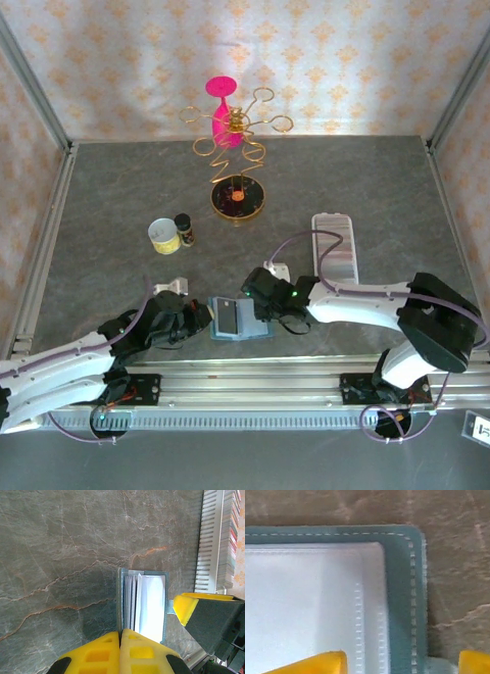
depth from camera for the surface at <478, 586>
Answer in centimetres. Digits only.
10.8
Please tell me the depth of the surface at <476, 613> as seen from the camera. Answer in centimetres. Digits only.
11.0
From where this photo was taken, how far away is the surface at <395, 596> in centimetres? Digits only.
11.2
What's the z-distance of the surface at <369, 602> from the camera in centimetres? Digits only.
11.2
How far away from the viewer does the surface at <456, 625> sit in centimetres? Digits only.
11.2
